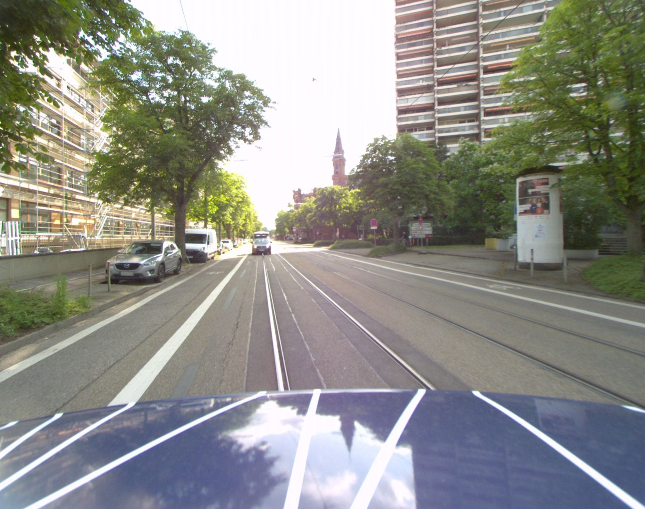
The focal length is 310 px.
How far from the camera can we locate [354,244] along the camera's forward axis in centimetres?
3691

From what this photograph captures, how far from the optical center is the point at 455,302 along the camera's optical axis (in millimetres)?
7606

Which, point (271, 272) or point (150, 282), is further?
point (271, 272)

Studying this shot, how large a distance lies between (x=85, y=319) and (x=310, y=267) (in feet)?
36.8

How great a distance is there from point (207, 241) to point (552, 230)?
19.6 m

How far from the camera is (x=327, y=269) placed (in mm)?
16076

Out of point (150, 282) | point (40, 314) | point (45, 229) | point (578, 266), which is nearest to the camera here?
point (40, 314)

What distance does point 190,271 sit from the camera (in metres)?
16.6

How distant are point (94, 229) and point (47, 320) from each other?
3366 centimetres

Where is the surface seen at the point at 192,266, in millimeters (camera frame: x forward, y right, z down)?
(18870, -7911, 675)

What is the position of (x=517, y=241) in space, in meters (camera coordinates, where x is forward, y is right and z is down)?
(23.20, 14.55, -1.00)

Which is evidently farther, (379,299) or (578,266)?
(578,266)

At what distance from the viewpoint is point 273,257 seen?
2588 centimetres

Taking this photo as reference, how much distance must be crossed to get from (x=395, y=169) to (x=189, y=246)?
55.1 feet

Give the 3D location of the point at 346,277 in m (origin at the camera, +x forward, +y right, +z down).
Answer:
(12.24, 0.95, 0.89)

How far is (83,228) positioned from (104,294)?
24598 millimetres

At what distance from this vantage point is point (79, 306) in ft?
22.5

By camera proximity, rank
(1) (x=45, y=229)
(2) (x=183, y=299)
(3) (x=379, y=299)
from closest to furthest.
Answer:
(3) (x=379, y=299) → (2) (x=183, y=299) → (1) (x=45, y=229)

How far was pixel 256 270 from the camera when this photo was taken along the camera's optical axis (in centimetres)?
1630

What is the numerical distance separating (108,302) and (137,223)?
42213mm

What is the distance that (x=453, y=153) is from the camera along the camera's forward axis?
32.8 m

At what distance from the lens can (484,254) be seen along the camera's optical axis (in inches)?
761
